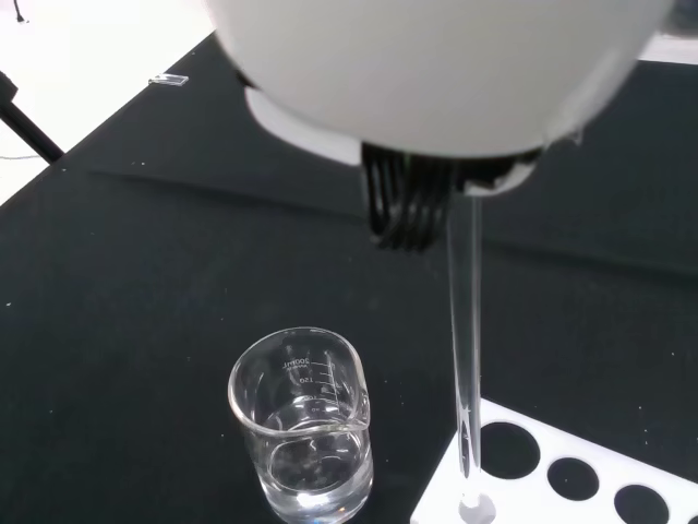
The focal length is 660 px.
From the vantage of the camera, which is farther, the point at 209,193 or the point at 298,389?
the point at 209,193

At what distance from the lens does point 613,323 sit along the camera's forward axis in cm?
46.3

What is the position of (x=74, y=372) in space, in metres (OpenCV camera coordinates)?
(-0.197, 0.078, 0.476)

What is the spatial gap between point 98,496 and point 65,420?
6.8cm

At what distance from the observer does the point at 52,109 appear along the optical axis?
7.380ft

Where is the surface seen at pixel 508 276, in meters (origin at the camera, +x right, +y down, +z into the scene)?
(0.119, 0.010, 0.505)

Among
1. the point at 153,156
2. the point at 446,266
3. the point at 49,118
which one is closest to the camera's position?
the point at 446,266

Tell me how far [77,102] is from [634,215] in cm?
213.9

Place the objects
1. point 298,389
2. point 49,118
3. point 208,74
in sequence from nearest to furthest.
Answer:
point 298,389
point 208,74
point 49,118

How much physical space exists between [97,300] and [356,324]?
0.683 ft

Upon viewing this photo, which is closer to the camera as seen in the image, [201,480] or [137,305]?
[201,480]

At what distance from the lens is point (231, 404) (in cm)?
32.3

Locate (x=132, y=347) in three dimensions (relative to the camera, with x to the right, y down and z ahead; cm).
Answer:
(-16.0, 6.2, 48.9)

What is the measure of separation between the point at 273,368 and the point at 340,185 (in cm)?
28.1

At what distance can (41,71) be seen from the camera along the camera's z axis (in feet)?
8.138

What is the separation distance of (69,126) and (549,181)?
193.9 cm

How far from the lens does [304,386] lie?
0.385 metres

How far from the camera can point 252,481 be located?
0.400m

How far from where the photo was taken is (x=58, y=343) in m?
0.498

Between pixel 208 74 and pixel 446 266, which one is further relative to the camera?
pixel 208 74

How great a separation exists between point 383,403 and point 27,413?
0.789 ft

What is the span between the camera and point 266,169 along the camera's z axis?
64.1cm

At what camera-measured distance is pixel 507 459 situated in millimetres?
367
